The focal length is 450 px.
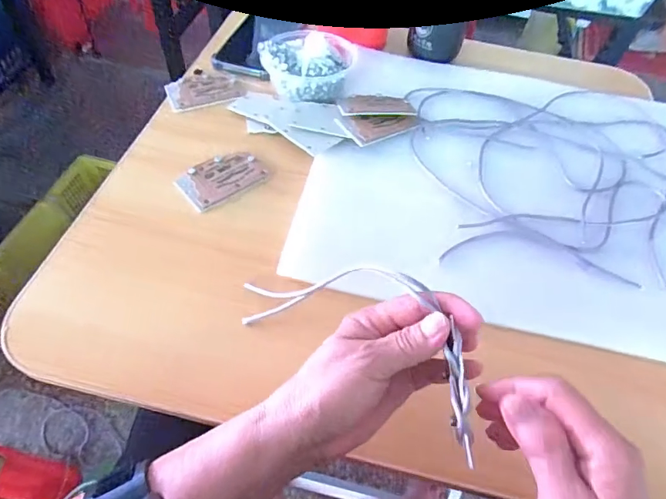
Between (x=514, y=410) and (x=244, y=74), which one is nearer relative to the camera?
(x=514, y=410)

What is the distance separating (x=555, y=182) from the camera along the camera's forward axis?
47.5cm

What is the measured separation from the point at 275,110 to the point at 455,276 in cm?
27.4

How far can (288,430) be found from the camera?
0.26 meters

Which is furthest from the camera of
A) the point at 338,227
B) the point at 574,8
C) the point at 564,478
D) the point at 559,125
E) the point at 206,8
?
the point at 206,8

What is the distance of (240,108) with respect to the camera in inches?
20.38

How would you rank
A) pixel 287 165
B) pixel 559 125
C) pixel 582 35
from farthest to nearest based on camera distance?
pixel 582 35
pixel 559 125
pixel 287 165

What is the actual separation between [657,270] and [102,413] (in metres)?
1.05

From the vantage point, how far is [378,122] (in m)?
0.51

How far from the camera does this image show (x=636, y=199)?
0.47 m

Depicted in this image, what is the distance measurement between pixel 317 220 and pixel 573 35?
730 mm

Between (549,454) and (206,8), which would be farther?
(206,8)

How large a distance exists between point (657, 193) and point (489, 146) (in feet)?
0.59

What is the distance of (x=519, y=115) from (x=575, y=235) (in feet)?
0.57

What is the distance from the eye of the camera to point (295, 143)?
0.48 meters

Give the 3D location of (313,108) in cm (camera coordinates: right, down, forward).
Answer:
(-2.2, -16.1, 51.4)

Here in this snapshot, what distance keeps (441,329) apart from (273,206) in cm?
22.7

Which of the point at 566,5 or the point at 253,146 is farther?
the point at 566,5

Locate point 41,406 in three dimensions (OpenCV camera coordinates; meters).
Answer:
(-0.634, 0.341, 0.980)

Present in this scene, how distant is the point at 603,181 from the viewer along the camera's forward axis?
1.581 feet

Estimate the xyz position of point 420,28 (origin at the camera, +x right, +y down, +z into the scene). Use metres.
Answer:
(0.114, -0.288, 0.587)

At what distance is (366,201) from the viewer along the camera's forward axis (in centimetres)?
44.4

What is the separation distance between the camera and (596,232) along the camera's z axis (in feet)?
1.44
